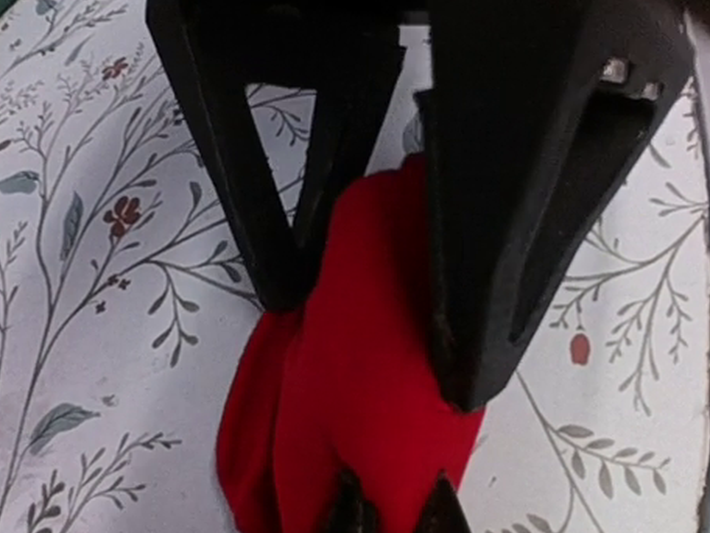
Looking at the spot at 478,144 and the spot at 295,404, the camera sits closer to the spot at 478,144.
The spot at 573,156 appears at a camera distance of 9.2 cm.
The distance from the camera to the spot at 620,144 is 8.7 cm.
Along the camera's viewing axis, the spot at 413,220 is 9.8 cm out.
